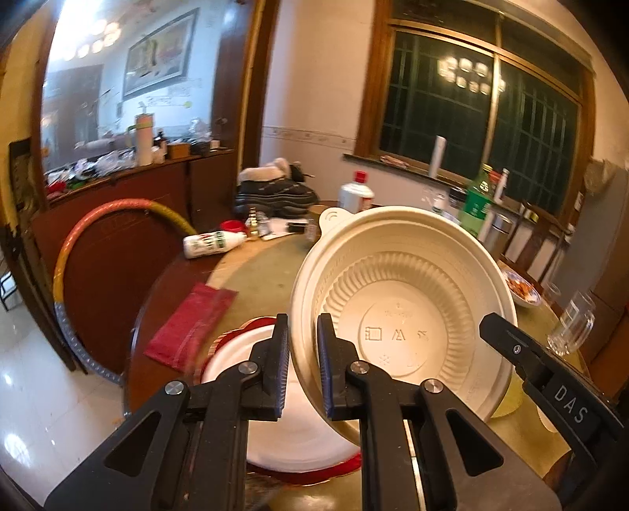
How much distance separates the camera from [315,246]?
4.93 inches

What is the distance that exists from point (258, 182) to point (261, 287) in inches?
13.61

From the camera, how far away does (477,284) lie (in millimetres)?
140

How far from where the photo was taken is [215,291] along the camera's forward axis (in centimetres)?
41.9

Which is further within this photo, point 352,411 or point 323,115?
point 323,115

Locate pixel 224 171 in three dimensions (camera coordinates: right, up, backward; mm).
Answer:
(-516, 565, -1467)

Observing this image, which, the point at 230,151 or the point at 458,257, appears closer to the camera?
the point at 458,257

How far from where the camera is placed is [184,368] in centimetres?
28.1

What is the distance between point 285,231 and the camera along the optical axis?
0.670 meters

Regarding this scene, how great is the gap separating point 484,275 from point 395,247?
0.070 metres

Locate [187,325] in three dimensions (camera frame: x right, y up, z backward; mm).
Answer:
(-179, -105, -336)

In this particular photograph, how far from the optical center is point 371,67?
127.8 cm

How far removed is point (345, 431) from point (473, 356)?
10.9cm

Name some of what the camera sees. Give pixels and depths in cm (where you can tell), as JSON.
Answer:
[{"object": "large cream plastic bowl", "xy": [405, 299], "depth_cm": 16.1}, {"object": "white plate", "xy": [298, 429]}, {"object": "red cloth", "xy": [189, 326], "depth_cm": 33.5}]

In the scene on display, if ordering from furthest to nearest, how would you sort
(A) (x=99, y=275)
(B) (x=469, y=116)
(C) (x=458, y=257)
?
(B) (x=469, y=116), (A) (x=99, y=275), (C) (x=458, y=257)

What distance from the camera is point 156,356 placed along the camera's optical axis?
0.286 meters

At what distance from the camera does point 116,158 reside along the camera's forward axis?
80.6cm
